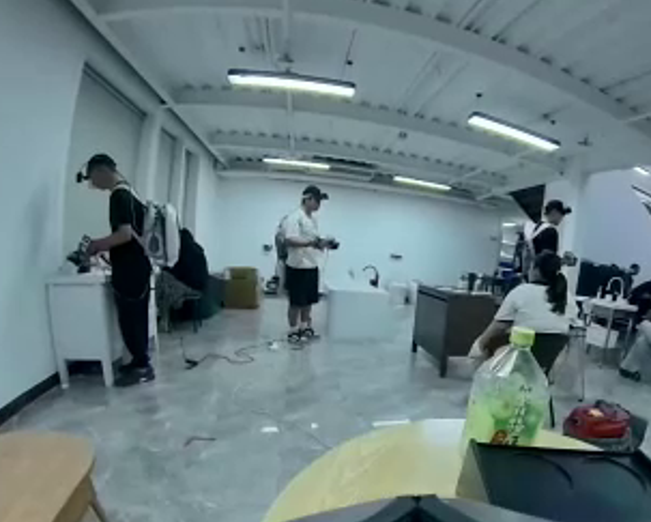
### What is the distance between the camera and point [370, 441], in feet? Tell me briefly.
Depth: 1.4 feet.

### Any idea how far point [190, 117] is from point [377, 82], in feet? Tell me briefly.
~8.6 feet

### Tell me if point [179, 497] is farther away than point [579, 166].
Nope.

